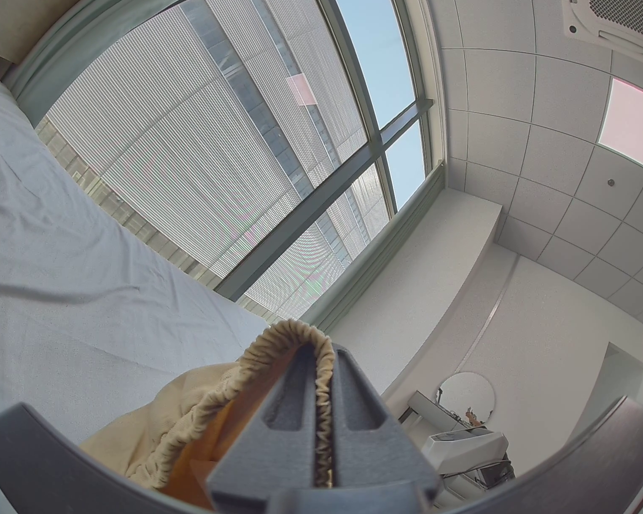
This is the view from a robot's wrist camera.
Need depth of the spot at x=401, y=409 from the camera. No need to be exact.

The depth is 2.1 metres.

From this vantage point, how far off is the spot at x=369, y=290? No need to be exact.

The spot at x=369, y=290 sits about 2.2 metres away.

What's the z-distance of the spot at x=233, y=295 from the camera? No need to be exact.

1.3 metres.

